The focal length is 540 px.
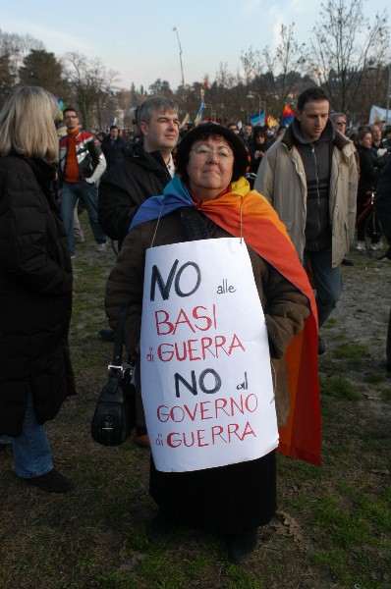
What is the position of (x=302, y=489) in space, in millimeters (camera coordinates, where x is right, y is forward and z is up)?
(585, 2986, -1069)

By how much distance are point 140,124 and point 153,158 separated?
9.2 inches

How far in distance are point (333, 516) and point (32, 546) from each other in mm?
1469

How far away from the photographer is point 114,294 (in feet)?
7.63

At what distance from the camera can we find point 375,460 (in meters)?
3.24

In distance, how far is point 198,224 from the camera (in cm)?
226

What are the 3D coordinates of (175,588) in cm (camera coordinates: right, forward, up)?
(-9, 231, -125)

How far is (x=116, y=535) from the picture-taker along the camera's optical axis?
2.63 meters

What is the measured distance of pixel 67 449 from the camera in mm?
3396

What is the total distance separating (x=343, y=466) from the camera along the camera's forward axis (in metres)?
3.19

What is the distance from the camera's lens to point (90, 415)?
3799 millimetres

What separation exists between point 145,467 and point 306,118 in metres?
2.69

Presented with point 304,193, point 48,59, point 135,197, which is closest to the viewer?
point 135,197

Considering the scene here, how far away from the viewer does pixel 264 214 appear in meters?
2.34

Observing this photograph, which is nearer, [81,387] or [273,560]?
[273,560]

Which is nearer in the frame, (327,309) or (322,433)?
(322,433)

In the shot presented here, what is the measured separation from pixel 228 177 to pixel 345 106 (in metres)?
23.3

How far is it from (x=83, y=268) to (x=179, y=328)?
6.16 m

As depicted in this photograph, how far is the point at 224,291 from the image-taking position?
6.69ft

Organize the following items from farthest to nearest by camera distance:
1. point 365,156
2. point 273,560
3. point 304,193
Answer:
point 365,156 → point 304,193 → point 273,560

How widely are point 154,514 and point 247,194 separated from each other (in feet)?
5.47

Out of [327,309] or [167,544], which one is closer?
[167,544]

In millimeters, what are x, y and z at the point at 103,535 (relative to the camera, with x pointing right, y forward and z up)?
(-444, 2633, -1166)
